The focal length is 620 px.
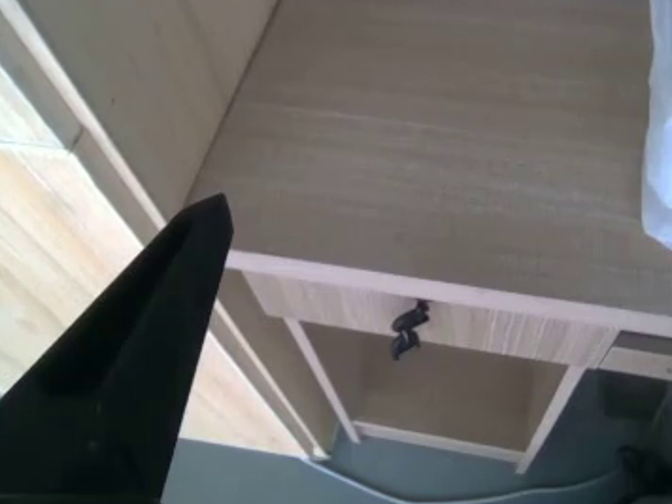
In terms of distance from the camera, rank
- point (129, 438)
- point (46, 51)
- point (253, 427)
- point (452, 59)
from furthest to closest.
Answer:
point (253, 427), point (452, 59), point (46, 51), point (129, 438)

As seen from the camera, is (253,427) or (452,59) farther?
(253,427)

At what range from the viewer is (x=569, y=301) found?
35.0cm

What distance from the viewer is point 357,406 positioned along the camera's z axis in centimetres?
89.0

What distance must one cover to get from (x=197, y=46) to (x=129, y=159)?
99 mm

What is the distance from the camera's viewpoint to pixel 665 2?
37.4cm

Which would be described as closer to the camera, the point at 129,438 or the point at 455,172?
the point at 129,438

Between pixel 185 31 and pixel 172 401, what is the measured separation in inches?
13.11

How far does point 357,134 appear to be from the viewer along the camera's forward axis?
1.423 feet

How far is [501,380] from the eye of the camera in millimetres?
886

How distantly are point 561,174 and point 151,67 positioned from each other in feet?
0.858

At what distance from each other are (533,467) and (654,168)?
70.2 cm

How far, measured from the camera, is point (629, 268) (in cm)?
35.5

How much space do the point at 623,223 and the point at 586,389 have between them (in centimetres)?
67.9

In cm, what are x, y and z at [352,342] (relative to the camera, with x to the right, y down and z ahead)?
(2.5, 12.3, 84.2)

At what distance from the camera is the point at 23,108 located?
0.974 ft

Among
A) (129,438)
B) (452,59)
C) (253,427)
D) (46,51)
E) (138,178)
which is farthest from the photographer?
(253,427)

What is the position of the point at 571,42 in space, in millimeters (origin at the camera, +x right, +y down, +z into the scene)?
(183, -163, 457)

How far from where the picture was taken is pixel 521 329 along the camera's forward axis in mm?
426

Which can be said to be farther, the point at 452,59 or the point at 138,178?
the point at 452,59

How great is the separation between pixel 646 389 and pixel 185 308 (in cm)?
101.4

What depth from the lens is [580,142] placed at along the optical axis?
0.407 metres

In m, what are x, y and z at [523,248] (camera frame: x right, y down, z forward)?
(0.117, -0.002, 0.372)
